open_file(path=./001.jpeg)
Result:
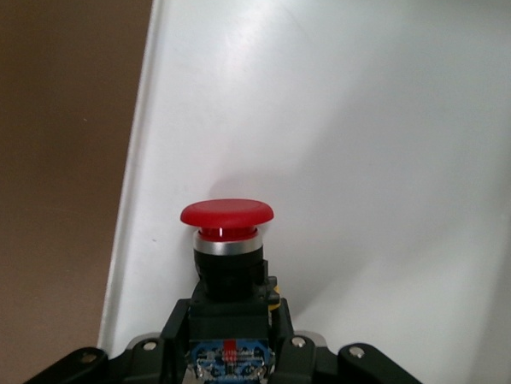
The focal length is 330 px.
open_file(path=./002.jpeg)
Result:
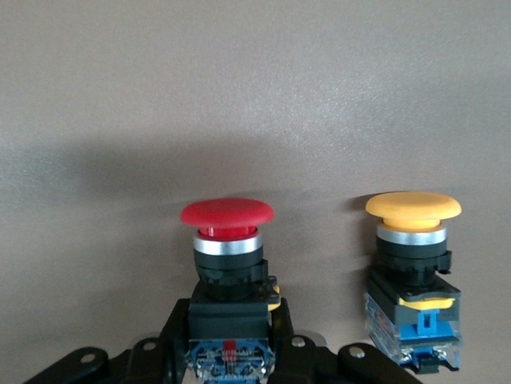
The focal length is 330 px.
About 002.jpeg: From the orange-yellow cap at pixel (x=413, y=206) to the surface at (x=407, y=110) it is 5.0cm.
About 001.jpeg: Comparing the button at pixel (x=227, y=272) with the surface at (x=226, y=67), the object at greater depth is the surface at (x=226, y=67).
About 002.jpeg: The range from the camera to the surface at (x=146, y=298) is 16.9cm.
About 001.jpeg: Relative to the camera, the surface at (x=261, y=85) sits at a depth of 15.8cm.
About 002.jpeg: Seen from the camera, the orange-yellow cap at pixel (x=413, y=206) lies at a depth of 14.3cm.
